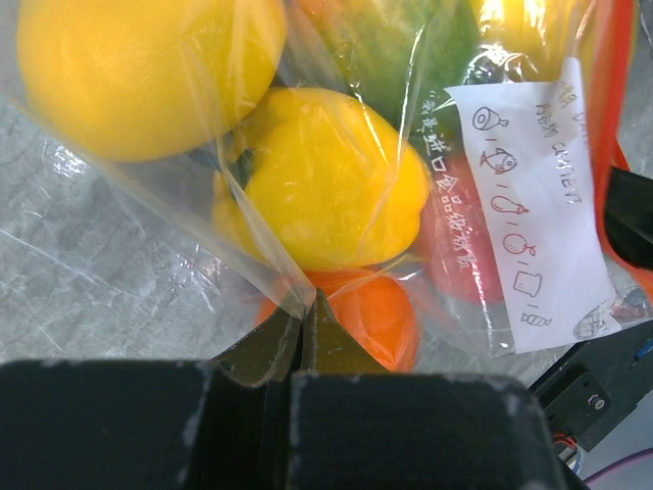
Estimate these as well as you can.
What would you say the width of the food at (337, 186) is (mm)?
~59 mm

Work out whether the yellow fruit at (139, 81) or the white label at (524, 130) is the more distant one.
the white label

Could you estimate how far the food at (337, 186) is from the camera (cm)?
~13.8 cm

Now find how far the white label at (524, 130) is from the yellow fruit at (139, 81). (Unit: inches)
~5.3 in

